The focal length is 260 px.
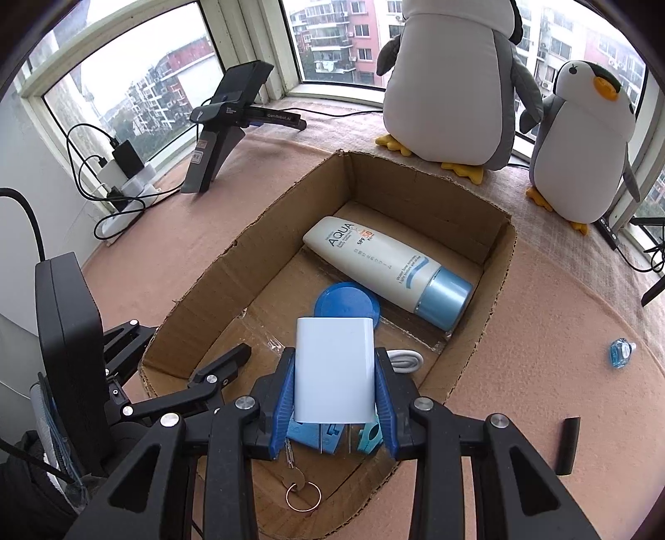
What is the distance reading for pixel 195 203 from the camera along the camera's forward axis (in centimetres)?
31.1

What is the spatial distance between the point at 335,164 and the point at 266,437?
0.21 metres

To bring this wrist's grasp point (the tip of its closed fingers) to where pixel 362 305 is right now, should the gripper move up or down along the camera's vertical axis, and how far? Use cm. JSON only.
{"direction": "up", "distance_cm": 2.4}

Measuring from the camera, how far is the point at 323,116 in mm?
380

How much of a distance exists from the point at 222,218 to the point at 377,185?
186mm

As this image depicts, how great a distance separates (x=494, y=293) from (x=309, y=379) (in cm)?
11.7

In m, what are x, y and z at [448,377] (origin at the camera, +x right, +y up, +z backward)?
(0.063, -0.049, -0.125)

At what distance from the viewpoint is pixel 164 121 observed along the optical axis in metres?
0.36

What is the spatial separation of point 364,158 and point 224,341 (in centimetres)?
20.1

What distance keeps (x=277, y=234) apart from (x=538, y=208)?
0.30 metres

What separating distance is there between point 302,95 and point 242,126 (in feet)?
0.71

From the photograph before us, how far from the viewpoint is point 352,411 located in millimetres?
97

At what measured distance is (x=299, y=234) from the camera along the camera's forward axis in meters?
0.23

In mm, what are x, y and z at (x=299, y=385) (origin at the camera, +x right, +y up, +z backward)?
(-14, -40, -99)

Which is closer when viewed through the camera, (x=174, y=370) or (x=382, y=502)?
(x=382, y=502)

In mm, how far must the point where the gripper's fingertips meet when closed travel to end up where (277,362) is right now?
78

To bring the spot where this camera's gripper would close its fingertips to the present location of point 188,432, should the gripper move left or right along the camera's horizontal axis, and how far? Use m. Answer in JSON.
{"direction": "left", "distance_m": 0.049}

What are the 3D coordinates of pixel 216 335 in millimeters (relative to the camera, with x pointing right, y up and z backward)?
(-101, -40, -202)

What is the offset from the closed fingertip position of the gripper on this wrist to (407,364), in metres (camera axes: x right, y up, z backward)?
(0.049, -0.015, -0.035)

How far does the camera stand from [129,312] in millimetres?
244

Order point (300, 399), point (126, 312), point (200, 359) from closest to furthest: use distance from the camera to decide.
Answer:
point (300, 399), point (200, 359), point (126, 312)

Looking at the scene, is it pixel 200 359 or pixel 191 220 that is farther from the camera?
pixel 191 220

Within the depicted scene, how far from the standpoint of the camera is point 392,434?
6.8 centimetres

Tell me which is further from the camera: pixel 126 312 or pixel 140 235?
pixel 140 235

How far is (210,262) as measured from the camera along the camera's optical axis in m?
0.25

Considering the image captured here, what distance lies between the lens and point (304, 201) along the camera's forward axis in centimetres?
21.0

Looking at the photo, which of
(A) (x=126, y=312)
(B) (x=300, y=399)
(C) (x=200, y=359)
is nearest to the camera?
(B) (x=300, y=399)
